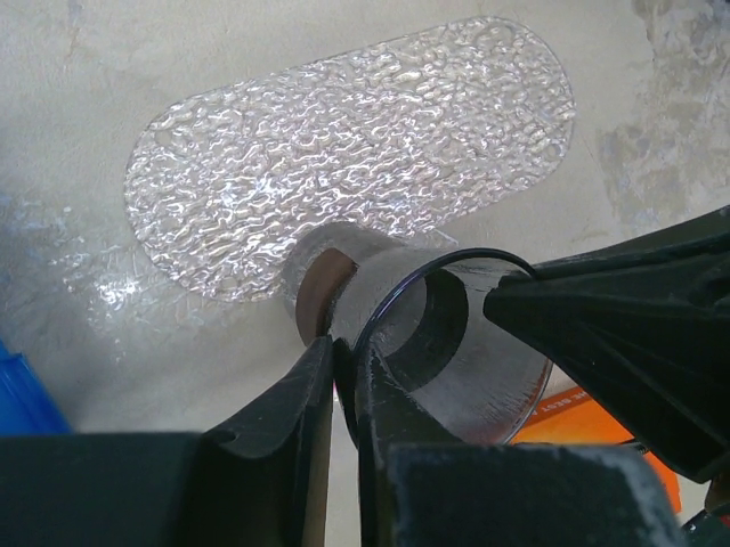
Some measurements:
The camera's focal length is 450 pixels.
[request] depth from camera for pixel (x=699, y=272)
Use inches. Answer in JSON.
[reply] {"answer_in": 4}
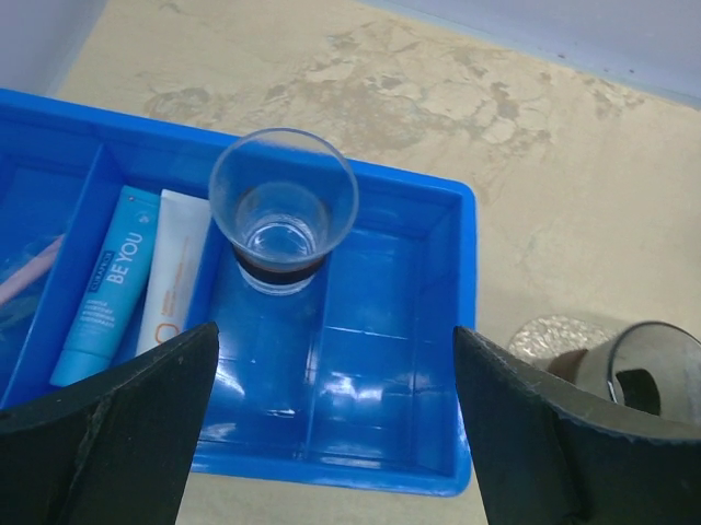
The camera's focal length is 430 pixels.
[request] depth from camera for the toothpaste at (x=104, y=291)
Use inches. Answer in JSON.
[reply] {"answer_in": 11}
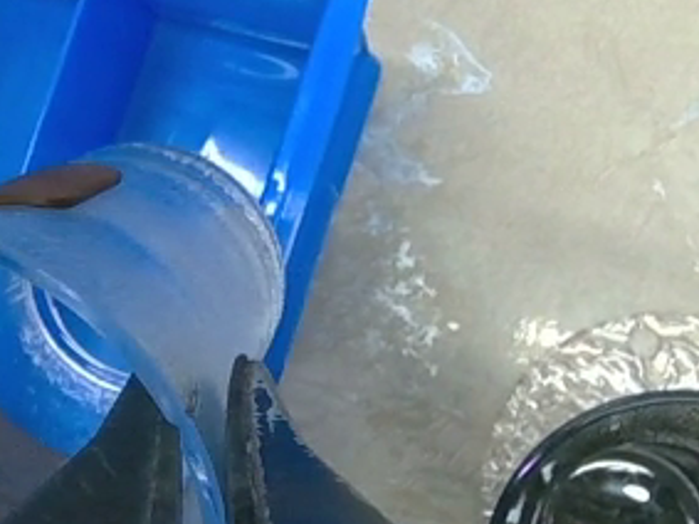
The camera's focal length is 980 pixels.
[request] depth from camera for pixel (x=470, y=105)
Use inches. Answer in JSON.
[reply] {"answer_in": 13}
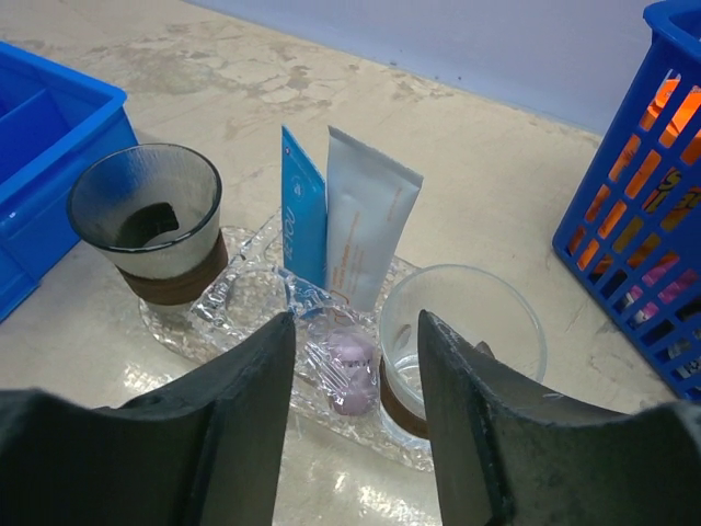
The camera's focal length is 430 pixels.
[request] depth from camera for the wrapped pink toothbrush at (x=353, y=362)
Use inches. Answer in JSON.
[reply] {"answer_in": 9}
